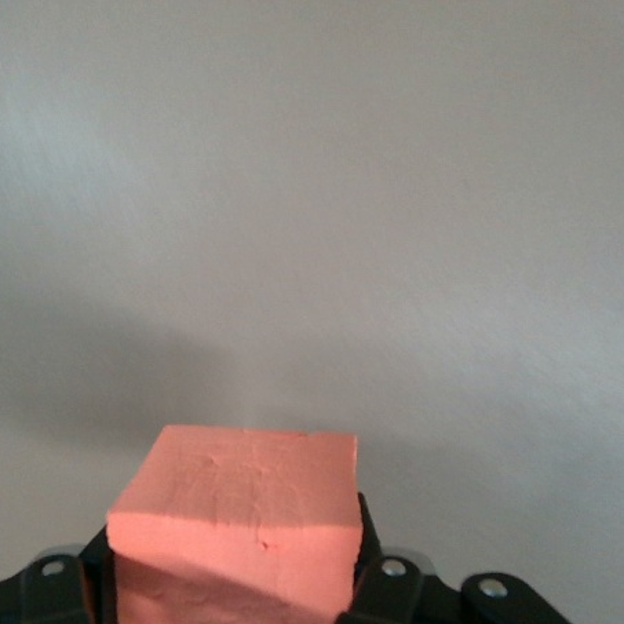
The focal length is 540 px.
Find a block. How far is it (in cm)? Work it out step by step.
Position in the image: (234, 529)
Edges: (110, 543), (360, 543)
Apparent size = 360 - 110 = 250 px
Real size ≈ 5.9 cm
Depth = focal length × real size / apparent size = 540 × 5.9 / 250 = 12.7 cm
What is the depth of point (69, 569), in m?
0.112
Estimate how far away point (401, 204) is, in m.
0.271
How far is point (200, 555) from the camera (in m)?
0.130
